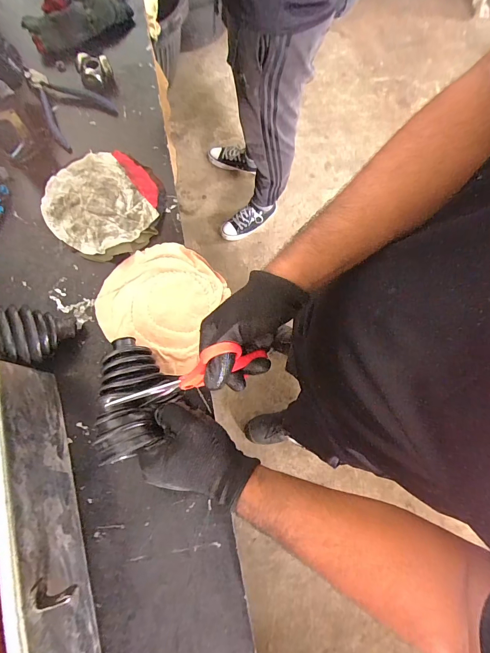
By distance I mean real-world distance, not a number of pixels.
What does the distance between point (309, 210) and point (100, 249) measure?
1403 millimetres

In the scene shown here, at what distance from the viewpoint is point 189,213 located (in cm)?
155.6

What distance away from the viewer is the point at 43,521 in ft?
1.041

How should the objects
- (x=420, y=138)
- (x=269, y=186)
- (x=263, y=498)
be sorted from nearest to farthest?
(x=420, y=138) → (x=263, y=498) → (x=269, y=186)

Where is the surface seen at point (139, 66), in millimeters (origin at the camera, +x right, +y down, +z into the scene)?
(-178, -439, 556)

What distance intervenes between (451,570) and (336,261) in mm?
270

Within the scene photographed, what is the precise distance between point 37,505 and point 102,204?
377 mm

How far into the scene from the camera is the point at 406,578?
10.33 inches

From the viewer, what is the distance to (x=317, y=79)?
1891mm

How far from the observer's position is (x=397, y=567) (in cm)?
26.7

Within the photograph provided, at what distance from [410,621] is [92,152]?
66.2 cm

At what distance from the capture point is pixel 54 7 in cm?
55.7

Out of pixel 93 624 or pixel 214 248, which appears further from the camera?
pixel 214 248

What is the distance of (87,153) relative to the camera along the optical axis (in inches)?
19.74

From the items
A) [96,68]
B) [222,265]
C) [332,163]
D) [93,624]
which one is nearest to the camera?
[93,624]

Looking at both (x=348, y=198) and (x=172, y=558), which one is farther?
(x=172, y=558)

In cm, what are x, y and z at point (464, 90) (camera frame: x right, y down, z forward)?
(17.6, -18.9, 26.5)

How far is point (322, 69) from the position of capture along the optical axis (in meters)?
1.957

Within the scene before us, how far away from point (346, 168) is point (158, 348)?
167.3 cm

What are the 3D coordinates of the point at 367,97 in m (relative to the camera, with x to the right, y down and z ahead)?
(0.706, -1.317, 1.902)

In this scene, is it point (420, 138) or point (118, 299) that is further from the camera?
point (118, 299)

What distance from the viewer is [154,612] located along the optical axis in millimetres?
367

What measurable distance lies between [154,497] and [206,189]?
1.493 meters
